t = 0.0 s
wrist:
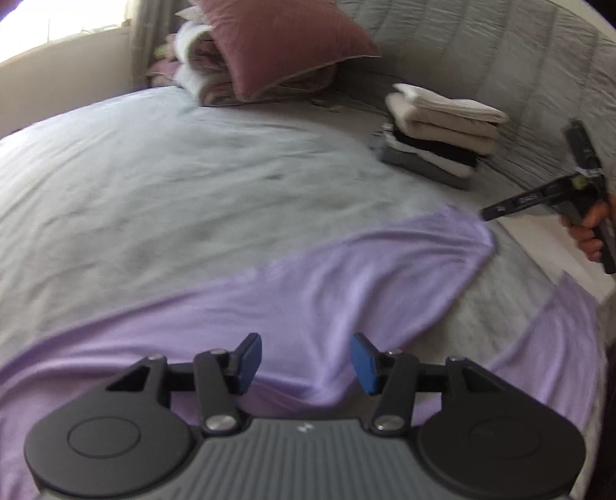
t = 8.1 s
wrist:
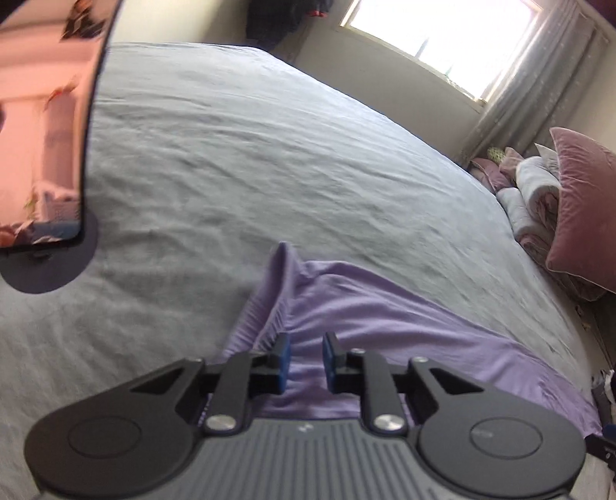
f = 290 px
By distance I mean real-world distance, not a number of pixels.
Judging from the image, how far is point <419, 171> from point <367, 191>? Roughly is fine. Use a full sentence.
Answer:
The direct distance between point <419, 171> and point <367, 191> works out to 37cm.
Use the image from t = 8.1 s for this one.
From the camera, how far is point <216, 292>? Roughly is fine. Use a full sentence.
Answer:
Along the camera's viewing axis, point <216, 292> is 17cm out.
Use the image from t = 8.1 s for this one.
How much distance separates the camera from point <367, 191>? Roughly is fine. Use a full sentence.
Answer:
The scene depth at point <367, 191> is 40cm.
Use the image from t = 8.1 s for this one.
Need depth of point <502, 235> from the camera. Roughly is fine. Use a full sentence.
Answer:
The range from the camera to point <502, 235> is 69cm.
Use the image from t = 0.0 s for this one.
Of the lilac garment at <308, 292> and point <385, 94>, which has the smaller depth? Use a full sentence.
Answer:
Out of the lilac garment at <308, 292> and point <385, 94>, closest to the camera is the lilac garment at <308, 292>.
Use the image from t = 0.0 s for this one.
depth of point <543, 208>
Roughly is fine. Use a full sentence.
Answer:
Point <543, 208> appears at a camera distance of 50cm.
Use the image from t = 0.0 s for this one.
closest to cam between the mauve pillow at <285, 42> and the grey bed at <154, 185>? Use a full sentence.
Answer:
Of the mauve pillow at <285, 42> and the grey bed at <154, 185>, the one in front from the camera's view is the grey bed.
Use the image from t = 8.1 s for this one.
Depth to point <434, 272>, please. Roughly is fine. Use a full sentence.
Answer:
Seen from the camera, point <434, 272> lies at a depth of 33cm.
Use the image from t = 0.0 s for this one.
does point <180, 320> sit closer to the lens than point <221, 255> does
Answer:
yes
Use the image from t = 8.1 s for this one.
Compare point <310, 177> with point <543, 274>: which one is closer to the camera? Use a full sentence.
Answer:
Of point <310, 177> and point <543, 274>, nearest the camera position is point <310, 177>.
